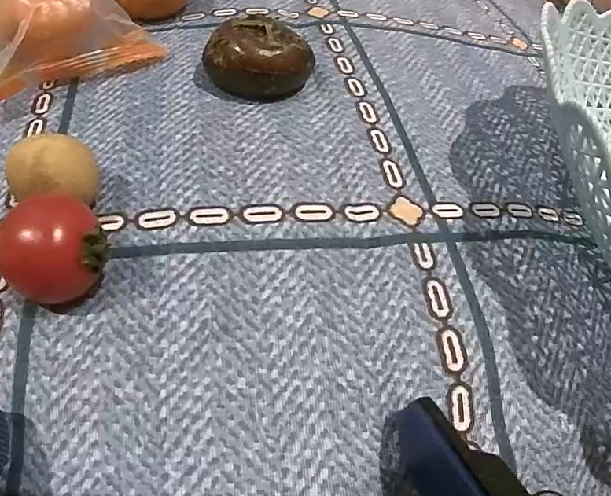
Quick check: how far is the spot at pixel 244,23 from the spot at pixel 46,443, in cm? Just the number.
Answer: 16.1
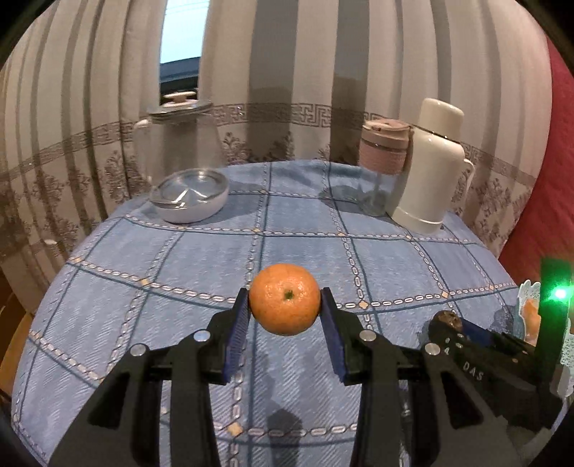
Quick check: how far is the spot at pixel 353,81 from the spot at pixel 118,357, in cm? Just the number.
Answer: 65.8
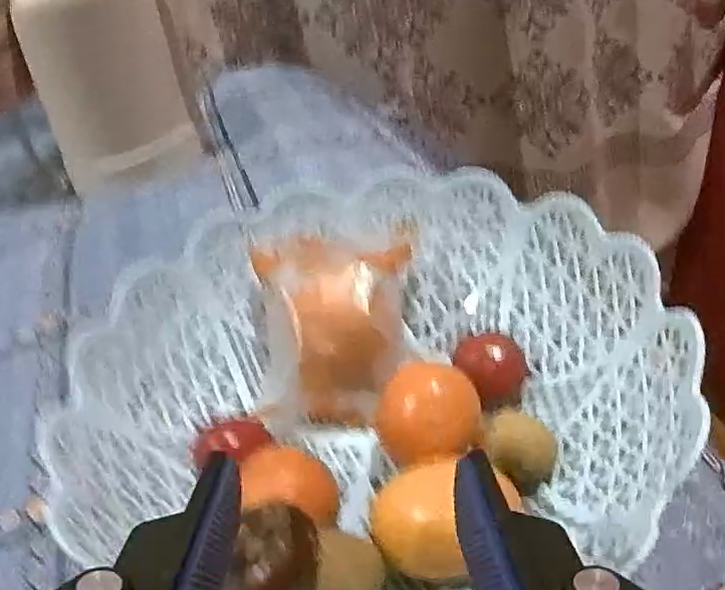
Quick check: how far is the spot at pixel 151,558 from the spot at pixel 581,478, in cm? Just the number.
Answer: 14.9
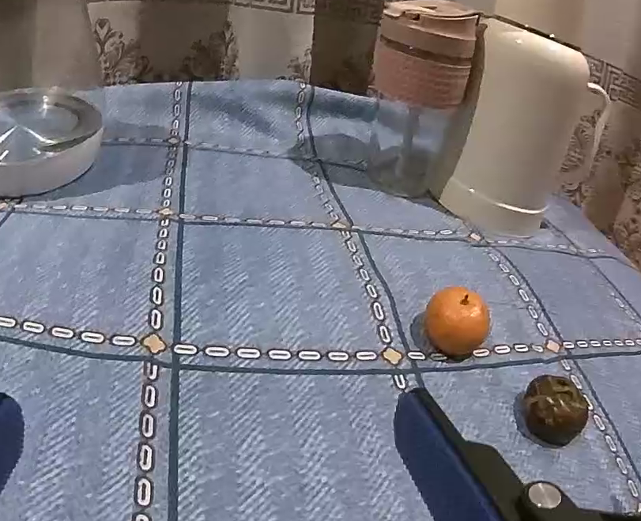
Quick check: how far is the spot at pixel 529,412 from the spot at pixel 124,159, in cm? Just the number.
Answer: 36.4
